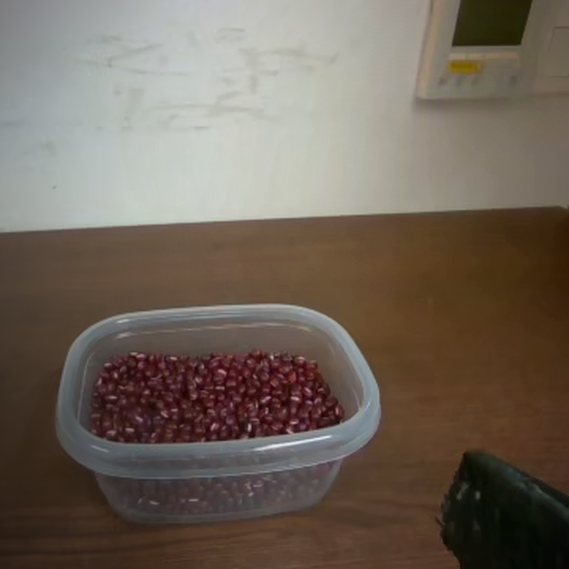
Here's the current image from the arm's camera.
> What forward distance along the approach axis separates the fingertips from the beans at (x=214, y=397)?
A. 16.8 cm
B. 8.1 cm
A.
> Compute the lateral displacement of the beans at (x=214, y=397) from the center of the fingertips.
0.2 cm right
